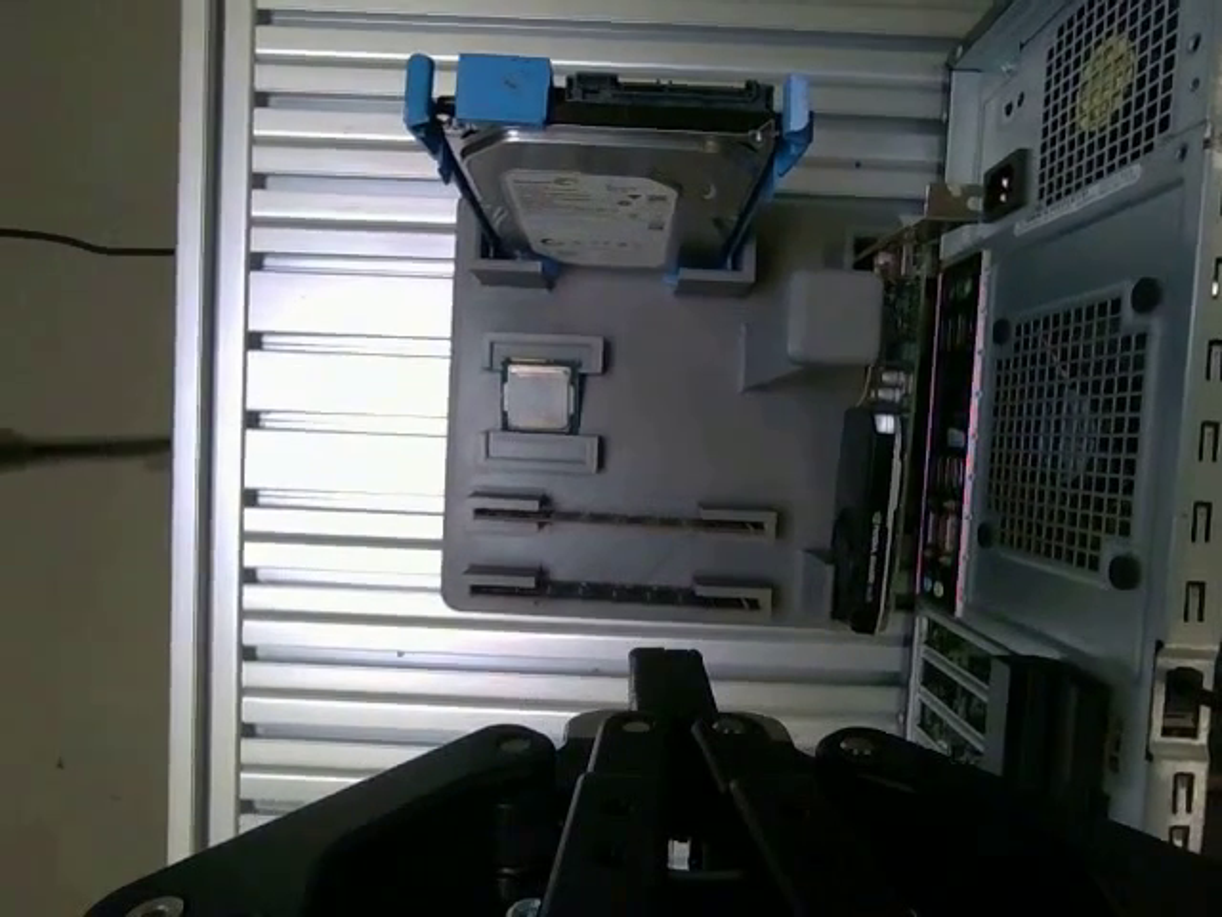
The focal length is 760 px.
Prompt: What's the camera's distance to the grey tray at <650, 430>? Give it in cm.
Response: Approximately 36.8 centimeters.

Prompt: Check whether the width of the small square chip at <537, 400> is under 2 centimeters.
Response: No.

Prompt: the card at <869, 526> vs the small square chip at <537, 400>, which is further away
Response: The small square chip.

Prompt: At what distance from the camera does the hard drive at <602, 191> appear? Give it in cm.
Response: Approximately 25.9 centimeters.

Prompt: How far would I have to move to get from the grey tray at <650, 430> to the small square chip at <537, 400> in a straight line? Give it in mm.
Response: Approximately 56 millimeters.

